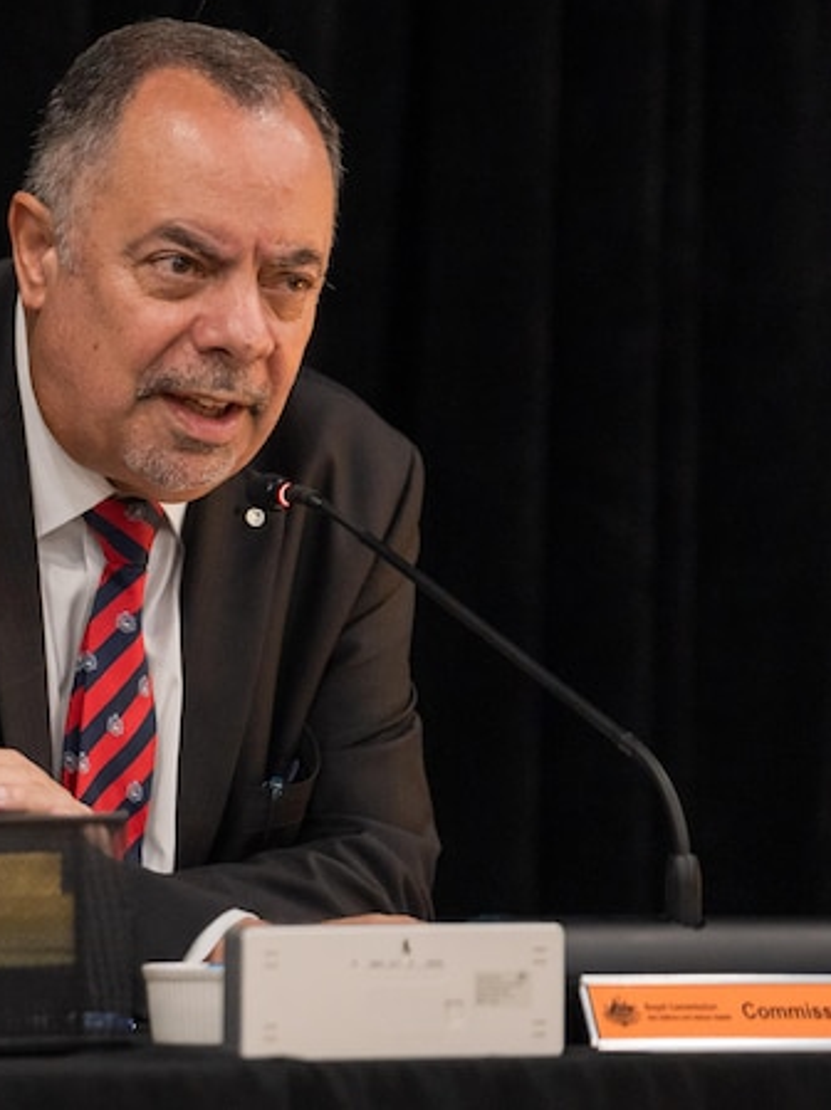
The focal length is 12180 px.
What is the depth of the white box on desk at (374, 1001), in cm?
594.3
